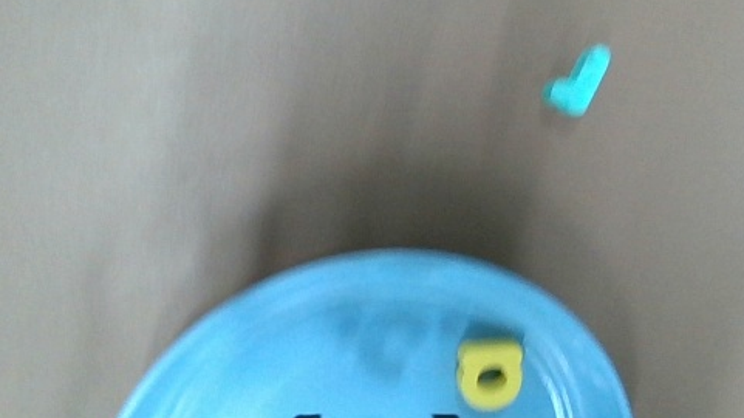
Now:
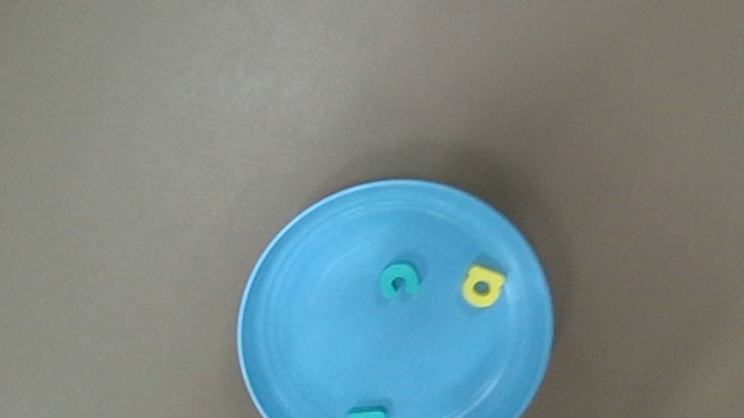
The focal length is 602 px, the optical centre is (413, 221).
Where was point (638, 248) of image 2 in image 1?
[708, 209]
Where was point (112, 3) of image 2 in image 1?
out of view
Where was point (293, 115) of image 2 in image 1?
[50, 233]
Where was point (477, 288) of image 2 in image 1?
[484, 382]
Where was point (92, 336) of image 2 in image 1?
out of view
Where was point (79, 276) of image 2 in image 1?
out of view
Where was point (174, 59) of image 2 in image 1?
out of view
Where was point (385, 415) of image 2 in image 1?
out of view
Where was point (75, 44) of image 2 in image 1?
out of view
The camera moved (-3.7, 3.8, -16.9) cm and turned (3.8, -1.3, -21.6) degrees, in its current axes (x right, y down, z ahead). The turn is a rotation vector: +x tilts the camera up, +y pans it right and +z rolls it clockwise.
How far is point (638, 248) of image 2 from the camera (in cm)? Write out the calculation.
Match in image 1: (708, 209)
Lens distortion: small
Without the rotation = (708, 209) rotated by (-3.8, 1.3, 21.6) degrees = (703, 362)
Parallax in y = 362 - 248 = 114 px
Pixels from centre = 362 - 221 = 141 px
Depth = (focal length * move down - pixels from centre * move ahead) / parallax = (602 * 3.8 - 141 * (-16.9)) / 114 = (2287.6 - (-2382.9)) / 114 = 4670.5 / 114 = 41.0 cm
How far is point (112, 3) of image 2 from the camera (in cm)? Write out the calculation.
Match in image 1: out of view, so can't triangulate
Depth by eye ≈ 34.5 cm
